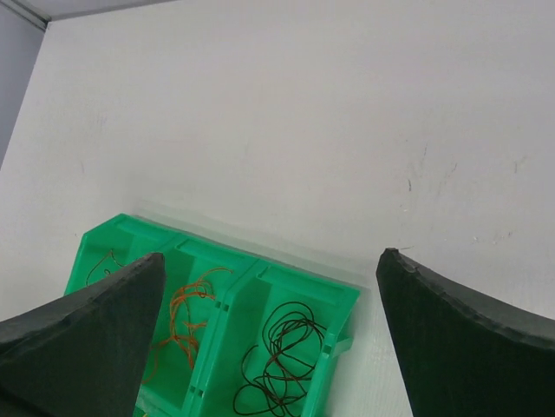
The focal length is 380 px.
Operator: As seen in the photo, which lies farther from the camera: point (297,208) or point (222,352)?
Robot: point (297,208)
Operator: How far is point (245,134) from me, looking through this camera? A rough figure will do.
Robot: approx. 518 millimeters
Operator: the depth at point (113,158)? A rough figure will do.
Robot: approx. 624 millimeters
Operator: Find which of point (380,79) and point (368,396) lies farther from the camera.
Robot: point (380,79)
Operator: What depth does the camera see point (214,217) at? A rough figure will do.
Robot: approx. 510 millimeters
